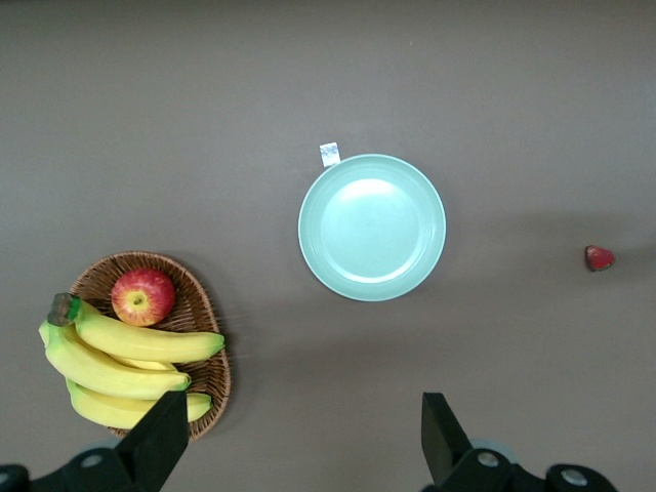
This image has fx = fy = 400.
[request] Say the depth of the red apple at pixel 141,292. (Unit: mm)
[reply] 490 millimetres or so.
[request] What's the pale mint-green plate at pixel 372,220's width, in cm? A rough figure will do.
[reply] About 20 centimetres, judging by the image.
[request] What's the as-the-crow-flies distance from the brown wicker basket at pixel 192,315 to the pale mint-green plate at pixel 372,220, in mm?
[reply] About 282 millimetres apart.
